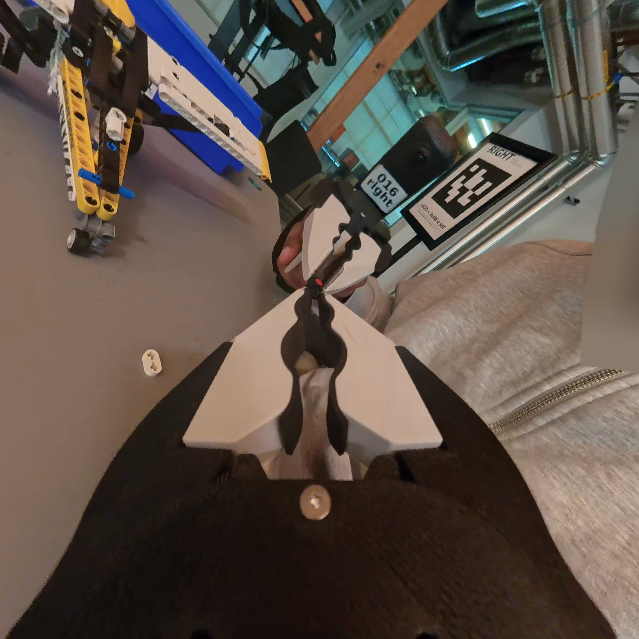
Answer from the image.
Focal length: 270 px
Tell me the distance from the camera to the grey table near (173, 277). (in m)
Approximately 0.211m

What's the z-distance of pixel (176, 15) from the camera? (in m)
Approximately 0.444m

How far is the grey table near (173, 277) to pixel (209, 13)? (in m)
Approximately 6.735m

